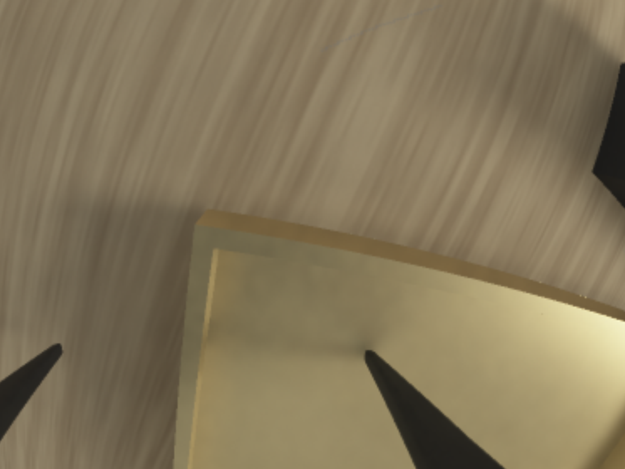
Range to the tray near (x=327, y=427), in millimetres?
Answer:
120 millimetres
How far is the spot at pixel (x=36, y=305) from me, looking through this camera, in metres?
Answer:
0.098 metres
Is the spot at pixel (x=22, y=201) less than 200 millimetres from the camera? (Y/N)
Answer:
Y
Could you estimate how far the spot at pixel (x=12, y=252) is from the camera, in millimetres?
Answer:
93 millimetres
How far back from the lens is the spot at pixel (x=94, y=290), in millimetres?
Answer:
100 millimetres
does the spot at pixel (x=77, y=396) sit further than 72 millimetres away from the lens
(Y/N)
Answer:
Y
